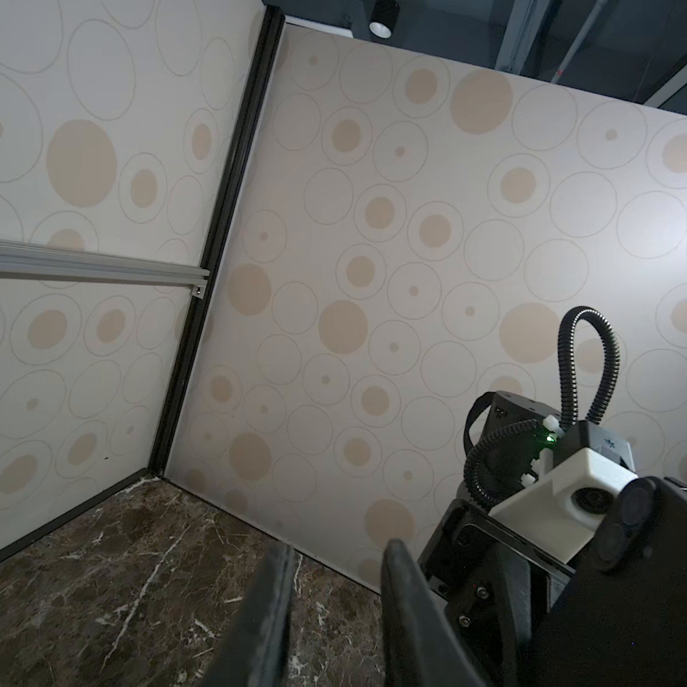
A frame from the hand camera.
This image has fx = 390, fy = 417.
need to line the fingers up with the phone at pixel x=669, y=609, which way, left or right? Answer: Right
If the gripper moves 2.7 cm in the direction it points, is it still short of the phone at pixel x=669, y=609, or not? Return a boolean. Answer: False
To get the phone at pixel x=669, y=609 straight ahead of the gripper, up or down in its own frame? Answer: Down
